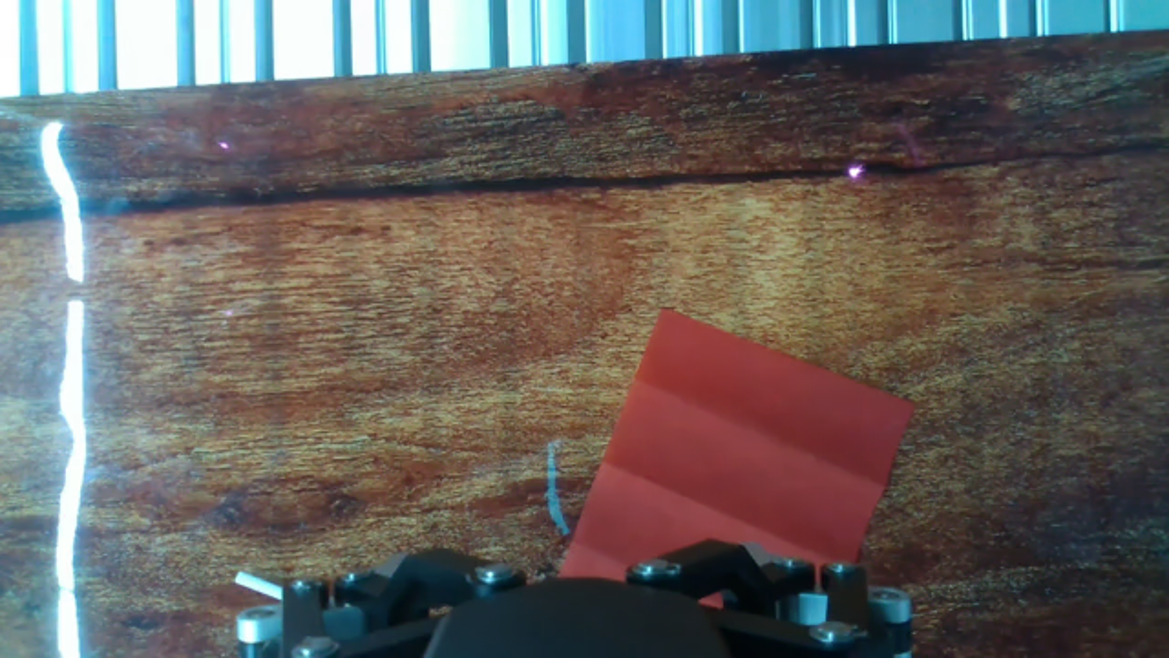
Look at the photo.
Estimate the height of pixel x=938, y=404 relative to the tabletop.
0.0 cm
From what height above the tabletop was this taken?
42.5 cm
